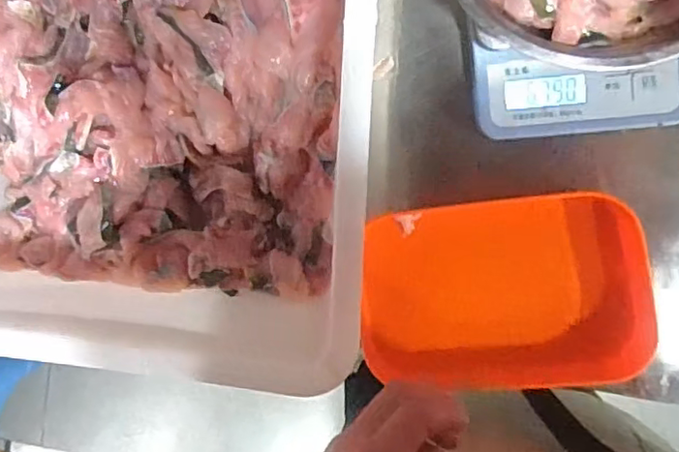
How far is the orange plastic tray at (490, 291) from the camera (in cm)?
47.7
